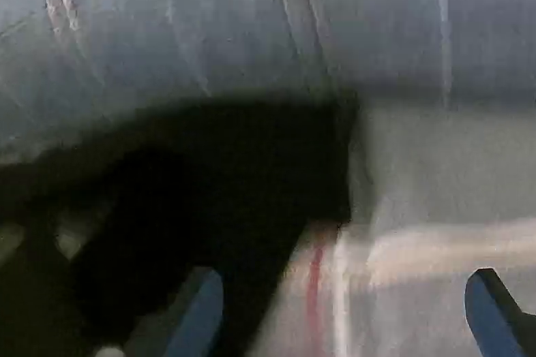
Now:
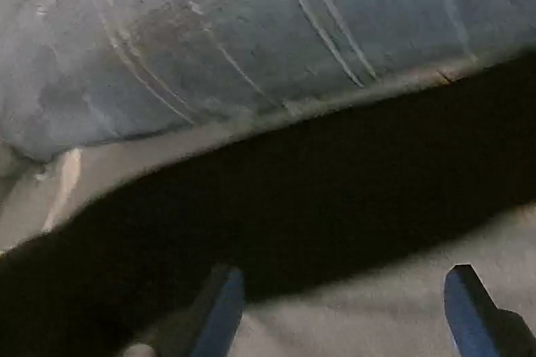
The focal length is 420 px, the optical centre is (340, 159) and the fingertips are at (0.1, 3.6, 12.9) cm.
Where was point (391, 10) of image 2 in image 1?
[141, 69]
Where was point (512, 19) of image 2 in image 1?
[256, 78]
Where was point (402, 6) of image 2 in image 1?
[150, 65]
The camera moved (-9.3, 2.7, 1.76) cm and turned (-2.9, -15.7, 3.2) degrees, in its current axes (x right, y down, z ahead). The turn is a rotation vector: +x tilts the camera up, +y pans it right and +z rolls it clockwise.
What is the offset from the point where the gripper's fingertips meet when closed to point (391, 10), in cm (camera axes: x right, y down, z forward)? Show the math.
In image 1: (141, 69)
Lens distortion: too large to triangulate
Depth by eye ≈ 25.1 cm
Right of the camera ≈ 3.2 cm
Down from the camera ≈ -9.3 cm
Offset = (right, down, depth) - fingertips = (3.2, -9.3, 25.1) - (0.1, 3.6, 12.9) = (3.1, -12.9, 12.2) cm
If I closed now, would that point be between the fingertips? no
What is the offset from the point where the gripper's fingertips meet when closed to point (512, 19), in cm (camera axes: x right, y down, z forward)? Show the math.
In image 1: (256, 78)
Lens distortion: too large to triangulate
Depth by eye ≈ 23.8 cm
Right of the camera ≈ 10.8 cm
Down from the camera ≈ -8.8 cm
Offset = (right, down, depth) - fingertips = (10.8, -8.8, 23.8) - (0.1, 3.6, 12.9) = (10.7, -12.4, 10.9) cm
If I closed now, would that point be between the fingertips? no
